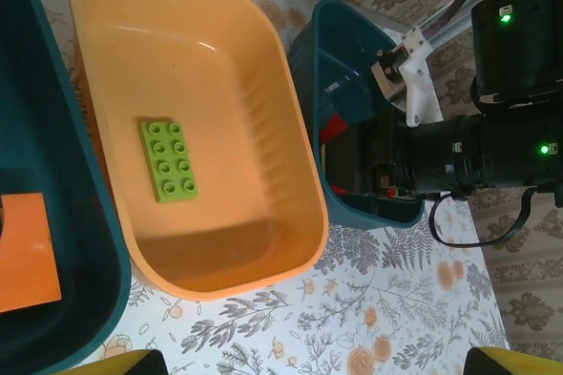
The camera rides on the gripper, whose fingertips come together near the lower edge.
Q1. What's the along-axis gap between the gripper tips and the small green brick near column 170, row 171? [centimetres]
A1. about 21.0 cm

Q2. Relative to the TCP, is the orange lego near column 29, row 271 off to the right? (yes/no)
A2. no

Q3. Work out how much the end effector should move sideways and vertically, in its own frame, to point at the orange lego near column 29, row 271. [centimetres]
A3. left 15.6 cm, then down 3.8 cm

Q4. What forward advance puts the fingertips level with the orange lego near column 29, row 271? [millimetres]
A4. about 103 mm

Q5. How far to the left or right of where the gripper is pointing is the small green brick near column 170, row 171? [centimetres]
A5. left 11.0 cm

